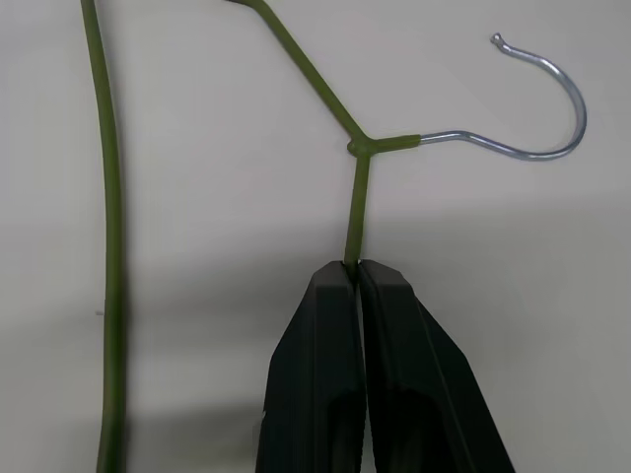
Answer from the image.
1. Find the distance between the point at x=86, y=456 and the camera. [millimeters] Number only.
87
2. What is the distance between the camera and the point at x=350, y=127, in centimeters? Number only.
12.0
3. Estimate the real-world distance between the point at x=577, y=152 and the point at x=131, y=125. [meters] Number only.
0.146
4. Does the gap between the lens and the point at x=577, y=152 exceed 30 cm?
no
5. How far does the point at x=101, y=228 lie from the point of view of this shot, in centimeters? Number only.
10.5
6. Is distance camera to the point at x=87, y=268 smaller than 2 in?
no
